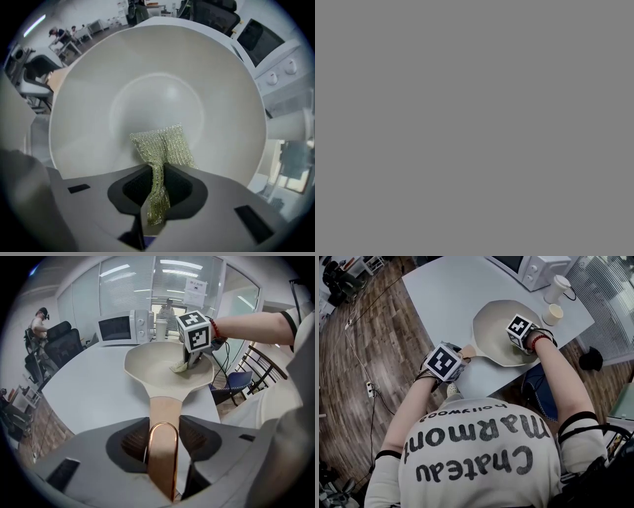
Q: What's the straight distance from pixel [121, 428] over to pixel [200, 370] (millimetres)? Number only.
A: 291
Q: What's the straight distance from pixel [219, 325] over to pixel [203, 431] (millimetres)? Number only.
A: 241
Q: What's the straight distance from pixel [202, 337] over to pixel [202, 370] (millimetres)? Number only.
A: 138
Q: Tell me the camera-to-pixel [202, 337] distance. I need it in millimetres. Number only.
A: 150
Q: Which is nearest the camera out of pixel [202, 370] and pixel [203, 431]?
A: pixel [203, 431]
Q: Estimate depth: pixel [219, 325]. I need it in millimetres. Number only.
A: 142
